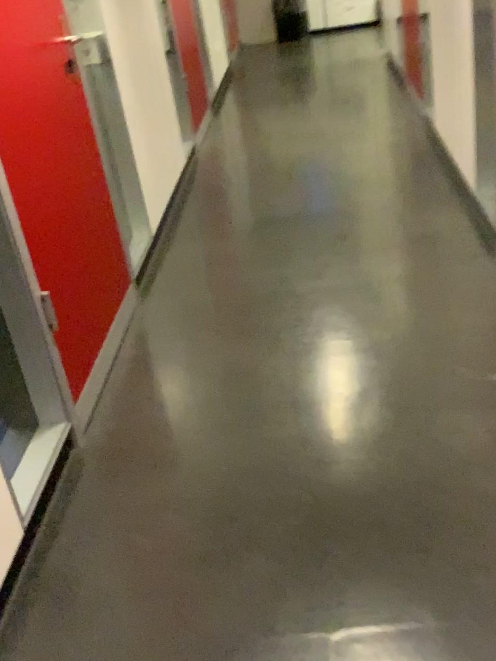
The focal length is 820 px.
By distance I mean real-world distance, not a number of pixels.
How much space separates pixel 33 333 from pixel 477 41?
7.69 feet

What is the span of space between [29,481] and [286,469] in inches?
26.6

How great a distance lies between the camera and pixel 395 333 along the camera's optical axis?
2827 mm

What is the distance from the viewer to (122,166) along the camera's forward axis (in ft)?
11.1

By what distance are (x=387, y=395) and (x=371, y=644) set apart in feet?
3.07

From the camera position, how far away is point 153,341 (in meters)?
3.04

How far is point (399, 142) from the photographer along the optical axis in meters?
4.87

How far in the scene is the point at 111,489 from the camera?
2313 mm

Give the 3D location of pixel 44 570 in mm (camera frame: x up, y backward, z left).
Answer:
(-589, -2048, 496)

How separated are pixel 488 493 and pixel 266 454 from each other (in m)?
0.63

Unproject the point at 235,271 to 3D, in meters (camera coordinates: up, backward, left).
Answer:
(0.25, -3.52, 0.05)

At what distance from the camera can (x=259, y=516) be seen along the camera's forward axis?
6.91ft

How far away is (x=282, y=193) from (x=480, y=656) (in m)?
3.05

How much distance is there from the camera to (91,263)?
108 inches

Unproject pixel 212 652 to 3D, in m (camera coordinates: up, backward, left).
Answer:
(-0.68, -1.74, 0.07)

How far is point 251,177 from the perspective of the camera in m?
4.65

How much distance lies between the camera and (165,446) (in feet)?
8.05

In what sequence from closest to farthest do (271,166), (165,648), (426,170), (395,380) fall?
(165,648)
(395,380)
(426,170)
(271,166)

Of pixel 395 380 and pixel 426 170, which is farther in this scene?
pixel 426 170

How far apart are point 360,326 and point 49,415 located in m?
1.13

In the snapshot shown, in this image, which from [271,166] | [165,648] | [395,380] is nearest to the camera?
[165,648]

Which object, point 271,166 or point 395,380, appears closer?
point 395,380
